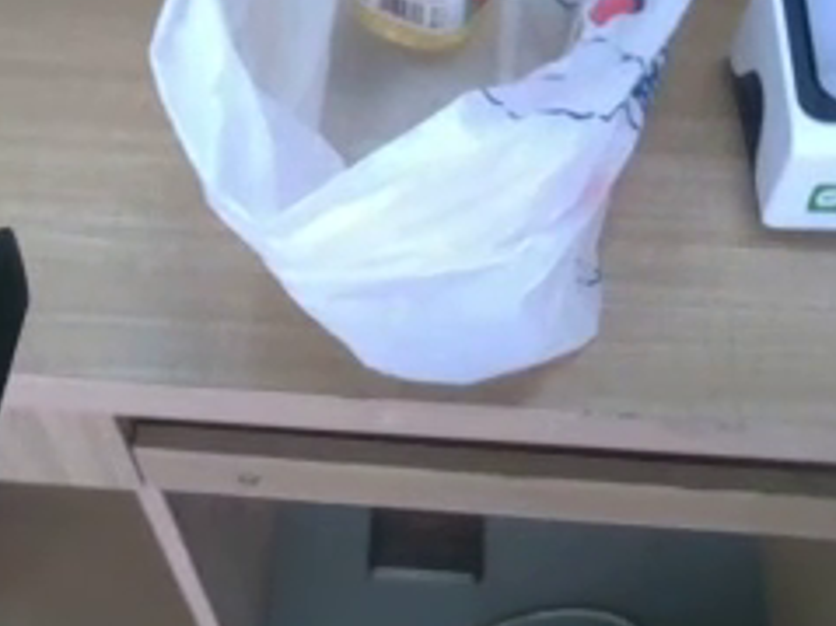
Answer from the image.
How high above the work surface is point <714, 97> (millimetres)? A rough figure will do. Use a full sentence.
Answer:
Point <714, 97> is 0 mm above the work surface.
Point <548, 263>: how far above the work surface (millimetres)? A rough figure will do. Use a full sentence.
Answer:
Point <548, 263> is 62 mm above the work surface.
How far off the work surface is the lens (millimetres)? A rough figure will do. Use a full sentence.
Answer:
The lens's height over the work surface is 414 mm.
